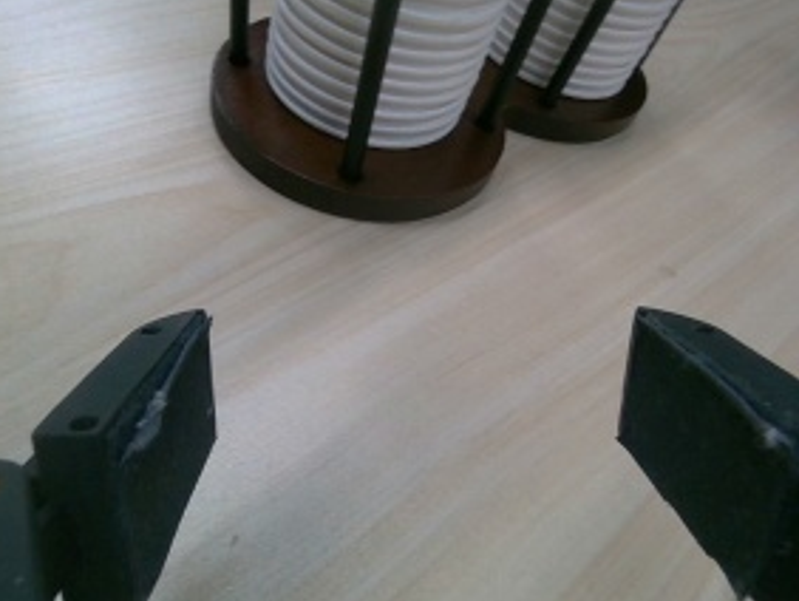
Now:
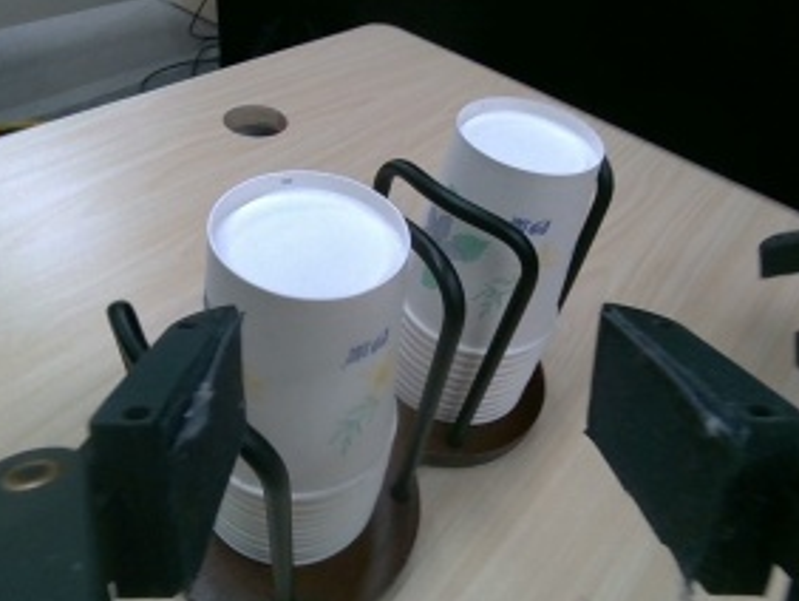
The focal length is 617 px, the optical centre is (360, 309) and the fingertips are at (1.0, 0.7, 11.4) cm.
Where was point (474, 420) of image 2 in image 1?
[567, 91]
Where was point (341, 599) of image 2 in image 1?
[413, 182]
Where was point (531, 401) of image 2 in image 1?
[631, 96]
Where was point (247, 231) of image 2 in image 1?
out of view
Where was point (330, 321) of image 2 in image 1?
out of view
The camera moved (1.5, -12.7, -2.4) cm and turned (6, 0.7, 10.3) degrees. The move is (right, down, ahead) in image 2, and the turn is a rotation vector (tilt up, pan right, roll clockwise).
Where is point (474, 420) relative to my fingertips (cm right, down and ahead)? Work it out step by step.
Match in image 1: (567, 91)
Lens distortion: small
Corrected for the turn = (567, 91) rotated by (-6, -0.7, -10.3) degrees = (517, 130)
Disparity in y = 130 - 420 = -290 px
Pixels from centre = 130 - 309 = -179 px
Depth = (focal length × move down - pixels from centre × move ahead) / disparity = (617 × (-12.7) - (-179) × (-2.4)) / (-290) = (-7835.9 - 429.6) / (-290) = -8265.5 / (-290) = 28.5 cm
Right of the camera = (x - centre x) × depth / focal length = (474 - 360) × 28.5 / 617 = 5.3 cm
Down from the camera = (y - centre y) × depth / focal length = (420 - 309) × 28.5 / 617 = 5.1 cm
Offset = (right, down, depth) - fingertips = (5.3, 5.1, 28.5) - (1.0, 0.7, 11.4) = (4.3, 4.4, 17.1) cm
Between the fingers? no
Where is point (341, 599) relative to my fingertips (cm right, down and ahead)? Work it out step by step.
Match in image 1: (413, 182)
Lens distortion: small
Corrected for the turn = (413, 182) rotated by (-6, -0.7, -10.3) degrees = (387, 241)
Disparity in y = 241 - 599 = -358 px
Pixels from centre = 241 - 309 = -68 px
Depth = (focal length × move down - pixels from centre × move ahead) / disparity = (617 × (-12.7) - (-68) × (-2.4)) / (-358) = (-7835.9 - 163.2) / (-358) = -7999.1 / (-358) = 22.3 cm
Right of the camera = (x - centre x) × depth / focal length = (341 - 360) × 22.3 / 617 = -0.7 cm
Down from the camera = (y - centre y) × depth / focal length = (599 - 309) × 22.3 / 617 = 10.5 cm
Offset = (right, down, depth) - fingertips = (-0.7, 10.5, 22.3) - (1.0, 0.7, 11.4) = (-1.7, 9.8, 10.9) cm
Between the fingers? no
